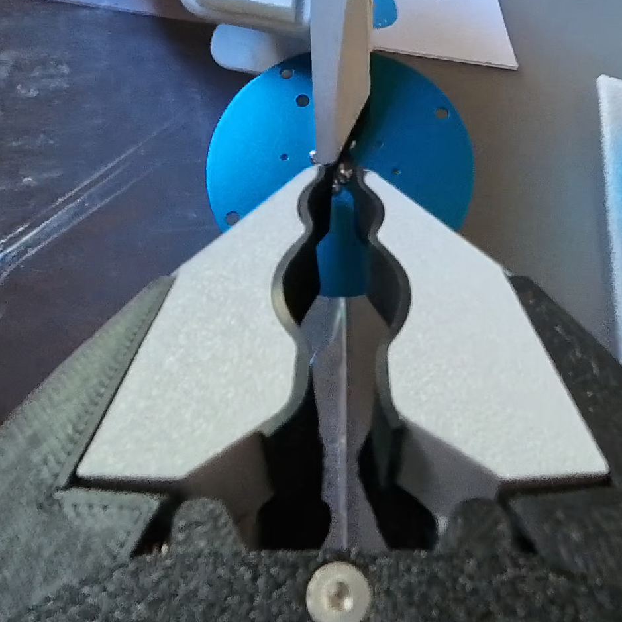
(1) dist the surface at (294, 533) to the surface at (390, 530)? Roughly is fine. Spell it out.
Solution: three centimetres
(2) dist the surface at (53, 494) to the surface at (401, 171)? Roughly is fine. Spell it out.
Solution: twelve centimetres
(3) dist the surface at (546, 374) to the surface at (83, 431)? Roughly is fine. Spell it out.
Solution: six centimetres
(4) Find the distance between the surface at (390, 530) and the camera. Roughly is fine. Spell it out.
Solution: nineteen centimetres
